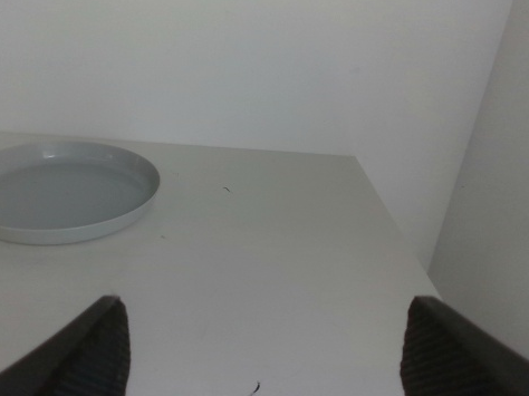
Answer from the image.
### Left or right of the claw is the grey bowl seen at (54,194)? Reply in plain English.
Going by the photo, left.

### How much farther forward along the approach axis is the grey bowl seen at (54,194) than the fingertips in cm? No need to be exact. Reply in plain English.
36 cm.

